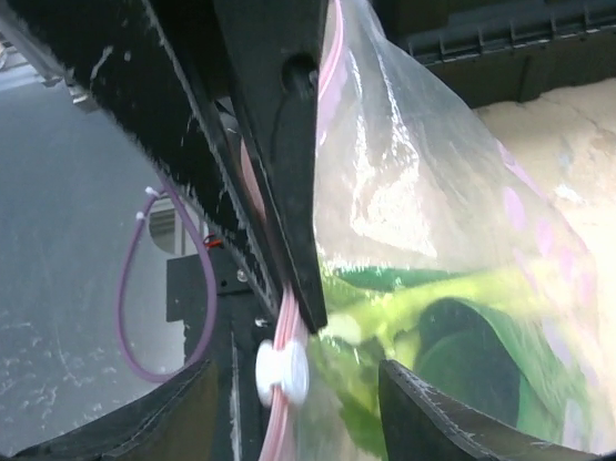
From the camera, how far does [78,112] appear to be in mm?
614

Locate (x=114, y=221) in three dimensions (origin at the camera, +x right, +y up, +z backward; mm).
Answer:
(-211, 10, -524)

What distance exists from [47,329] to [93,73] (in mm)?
478

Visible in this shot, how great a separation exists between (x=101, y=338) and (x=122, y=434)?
0.43 m

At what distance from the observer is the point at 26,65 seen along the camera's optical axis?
0.68 m

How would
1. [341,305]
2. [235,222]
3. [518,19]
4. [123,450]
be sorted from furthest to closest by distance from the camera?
[518,19]
[341,305]
[235,222]
[123,450]

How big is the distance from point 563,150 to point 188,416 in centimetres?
46.1

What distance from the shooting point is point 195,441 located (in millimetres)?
116

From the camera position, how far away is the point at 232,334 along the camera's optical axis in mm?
440

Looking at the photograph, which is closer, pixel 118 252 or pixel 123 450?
pixel 123 450

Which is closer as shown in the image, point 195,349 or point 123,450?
point 123,450

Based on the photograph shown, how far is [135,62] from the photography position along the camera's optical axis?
84 mm

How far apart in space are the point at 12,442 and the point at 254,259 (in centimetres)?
45.1

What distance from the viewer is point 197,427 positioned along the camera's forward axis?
116 millimetres

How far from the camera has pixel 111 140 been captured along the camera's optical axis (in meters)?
0.58

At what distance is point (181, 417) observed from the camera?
0.10 m

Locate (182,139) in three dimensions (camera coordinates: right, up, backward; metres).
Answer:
(-0.025, 0.018, -0.097)

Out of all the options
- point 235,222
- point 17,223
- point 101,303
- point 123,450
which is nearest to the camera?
point 123,450

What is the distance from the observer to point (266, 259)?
0.12 metres

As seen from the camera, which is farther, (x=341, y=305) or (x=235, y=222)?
(x=341, y=305)

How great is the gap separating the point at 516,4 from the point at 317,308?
353 mm

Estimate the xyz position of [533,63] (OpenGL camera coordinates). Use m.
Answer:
(0.200, 0.148, -0.433)
